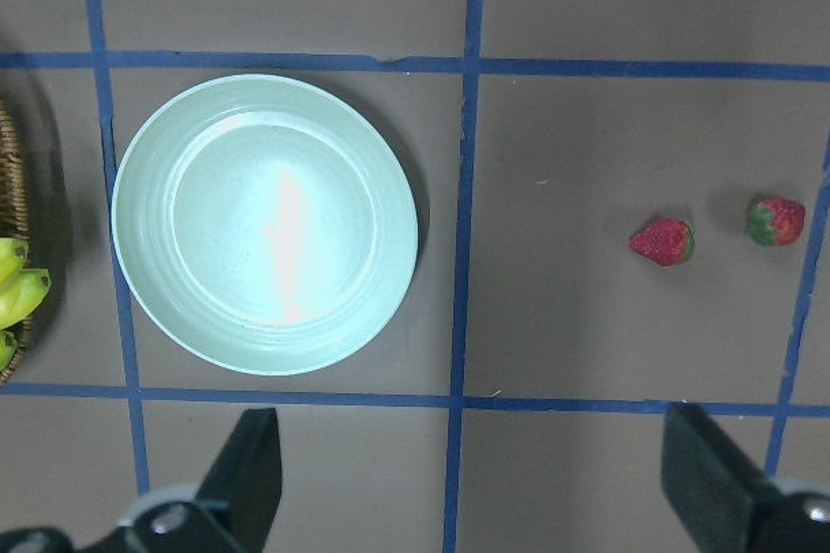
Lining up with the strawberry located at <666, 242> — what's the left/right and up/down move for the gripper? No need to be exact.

14 centimeters right / 0 centimeters up.

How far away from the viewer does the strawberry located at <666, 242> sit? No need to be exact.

41 centimeters.

